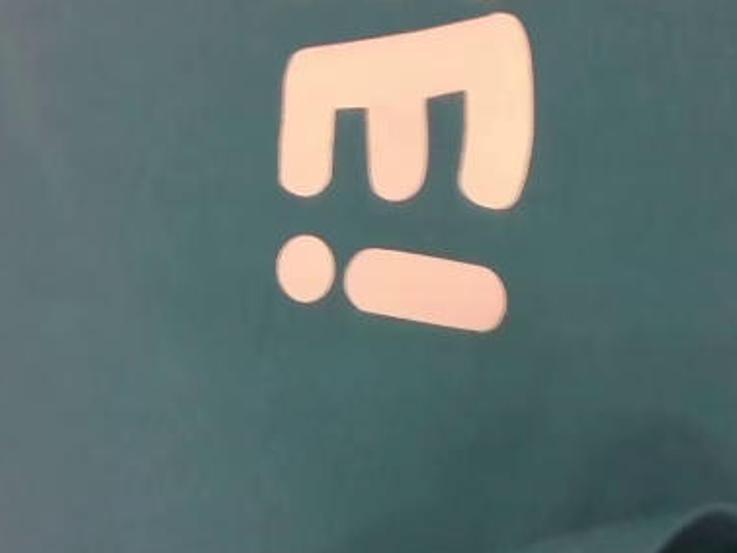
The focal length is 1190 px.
How much further from the camera does point x=229, y=383 appear to be than point x=567, y=247 (centimeters)? Answer in JSON.
=> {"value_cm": 3.7}
How far into the scene is point x=292, y=26, counting from the camera (centimeters)? Answer in JSON.
=> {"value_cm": 23.9}
What distance separates point x=411, y=542 from the camera (centimeters)? Answer in JSON.
=> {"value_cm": 22.5}
